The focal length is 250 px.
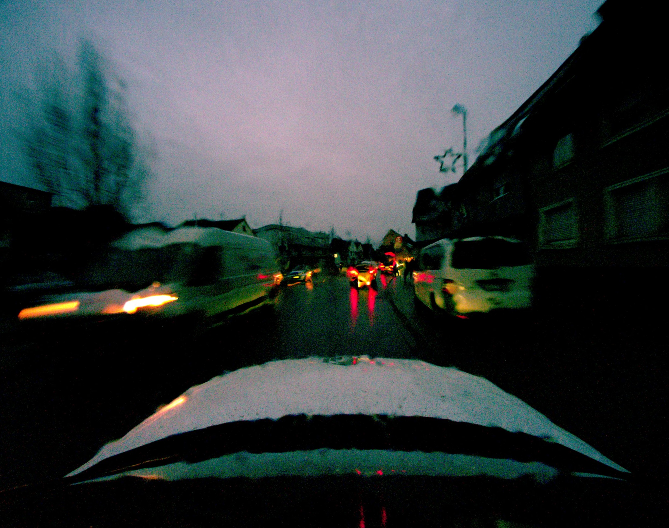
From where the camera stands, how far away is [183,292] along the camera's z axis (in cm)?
438

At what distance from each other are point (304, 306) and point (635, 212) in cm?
1025

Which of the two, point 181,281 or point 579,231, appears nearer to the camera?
point 181,281

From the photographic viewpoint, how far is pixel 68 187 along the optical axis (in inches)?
263

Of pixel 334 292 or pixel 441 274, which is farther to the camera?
pixel 334 292

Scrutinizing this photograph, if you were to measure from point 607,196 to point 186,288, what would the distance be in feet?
38.5

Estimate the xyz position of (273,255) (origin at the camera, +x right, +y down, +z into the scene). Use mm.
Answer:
(-2327, -239, 8822)

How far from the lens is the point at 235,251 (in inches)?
242

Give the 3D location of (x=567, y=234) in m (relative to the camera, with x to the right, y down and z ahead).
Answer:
(8.70, -1.05, 9.51)

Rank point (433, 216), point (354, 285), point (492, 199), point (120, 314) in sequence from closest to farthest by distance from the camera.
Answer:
point (120, 314), point (492, 199), point (354, 285), point (433, 216)

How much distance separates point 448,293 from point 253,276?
16.4ft

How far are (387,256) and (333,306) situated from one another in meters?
13.3

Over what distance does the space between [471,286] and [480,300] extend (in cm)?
30

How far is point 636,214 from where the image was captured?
280 inches

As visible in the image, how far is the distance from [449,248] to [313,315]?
4300mm

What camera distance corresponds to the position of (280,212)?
70.1ft

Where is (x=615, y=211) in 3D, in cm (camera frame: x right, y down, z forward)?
(846, -156, 766)

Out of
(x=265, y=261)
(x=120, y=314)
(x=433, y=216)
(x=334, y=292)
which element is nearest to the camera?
(x=120, y=314)

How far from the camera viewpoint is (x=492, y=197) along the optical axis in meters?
14.7

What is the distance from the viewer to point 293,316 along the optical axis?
24.0ft

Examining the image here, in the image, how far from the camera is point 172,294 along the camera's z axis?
13.9 feet

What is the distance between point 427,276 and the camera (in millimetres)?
6472

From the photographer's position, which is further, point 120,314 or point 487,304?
point 487,304
